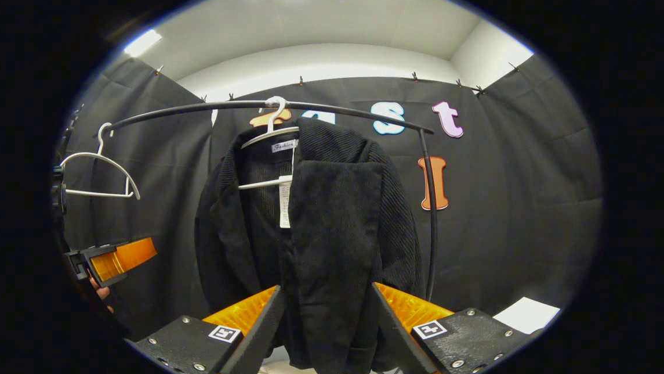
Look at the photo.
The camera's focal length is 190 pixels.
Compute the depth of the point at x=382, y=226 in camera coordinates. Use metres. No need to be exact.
0.23 metres
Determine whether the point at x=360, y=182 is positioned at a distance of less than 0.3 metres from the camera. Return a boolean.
true
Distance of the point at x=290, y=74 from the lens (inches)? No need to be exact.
47 inches
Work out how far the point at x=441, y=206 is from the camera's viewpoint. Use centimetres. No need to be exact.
88 centimetres
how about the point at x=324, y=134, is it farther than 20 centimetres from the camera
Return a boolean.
true
